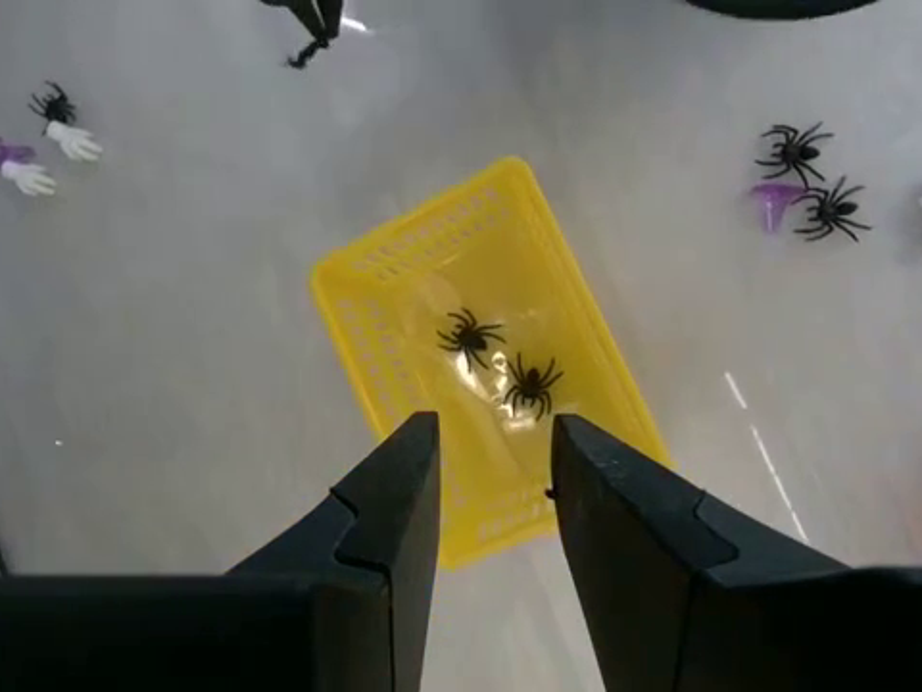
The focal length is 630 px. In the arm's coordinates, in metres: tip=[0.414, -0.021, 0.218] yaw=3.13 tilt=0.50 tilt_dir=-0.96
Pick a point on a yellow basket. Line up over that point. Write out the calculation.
Yellow basket: at (475, 252)
Spot straight below the gripper: (603, 396)
Gap right in the picture ~ -0.064 m
Gap up in the picture ~ 0.073 m
Picture right, in the arm's axes = (cos(yaw), sin(yaw)) = (cos(3.13), sin(3.13)) = (-1.000, 0.012)
Picture up, in the arm's axes = (-sin(yaw), cos(yaw)) = (-0.012, -1.000)
Move = gap right * picture right + gap up * picture up = -0.064 * (-1.000, 0.012) + 0.073 * (-0.012, -1.000) = (0.063, -0.074) m
New position = tip + move = (0.414, -0.021) + (0.063, -0.074) = (0.477, -0.095) m
Length of the move = sqrt(0.063**2 + (-0.074)**2) = 0.097 m
Lined up before the move (within 0.02 m)? 0.097 >= 0.02, so no
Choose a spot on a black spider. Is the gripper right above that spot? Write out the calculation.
Black spider: at (794, 152)
Spot straight below the gripper: (603, 396)
Gap right in the picture ~ 0.088 m
Gap up in the picture ~ 0.114 m
Picture right, in the arm's axes = (cos(yaw), sin(yaw)) = (cos(3.13), sin(3.13)) = (-1.000, 0.012)
Picture up, in the arm's axes = (-sin(yaw), cos(yaw)) = (-0.012, -1.000)
Move = gap right * picture right + gap up * picture up = 0.088 * (-1.000, 0.012) + 0.114 * (-0.012, -1.000) = (-0.089, -0.113) m
New position = tip + move = (0.414, -0.021) + (-0.089, -0.113) = (0.325, -0.134) m
Length of the move = sqrt((-0.089)**2 + (-0.113)**2) = 0.144 m
Lined up (within 0.02 m)? 0.144 >= 0.02, so no
